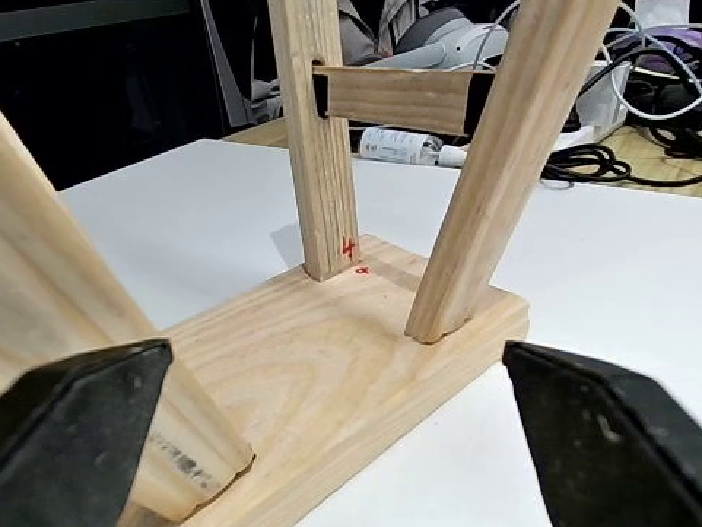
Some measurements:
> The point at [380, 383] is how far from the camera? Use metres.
0.201 m
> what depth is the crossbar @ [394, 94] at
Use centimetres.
21.2 cm
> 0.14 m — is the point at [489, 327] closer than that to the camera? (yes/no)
no
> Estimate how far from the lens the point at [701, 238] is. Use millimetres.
340 mm
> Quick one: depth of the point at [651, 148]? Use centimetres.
54.1 cm
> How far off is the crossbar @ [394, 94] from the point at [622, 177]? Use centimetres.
34.4 cm
